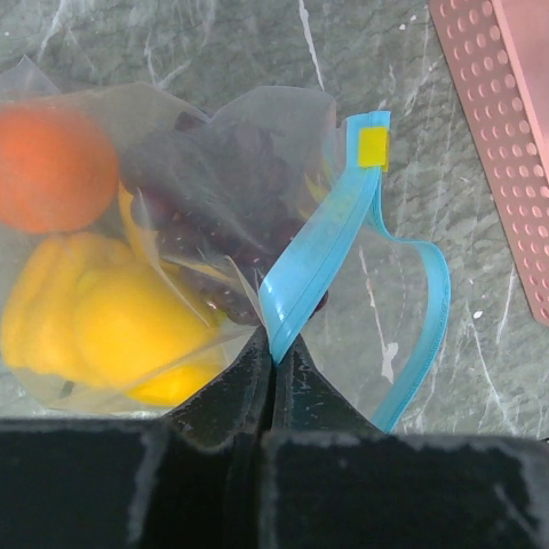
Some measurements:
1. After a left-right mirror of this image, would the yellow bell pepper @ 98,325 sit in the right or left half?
Right
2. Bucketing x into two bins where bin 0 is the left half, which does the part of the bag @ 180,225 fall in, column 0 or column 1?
Column 0
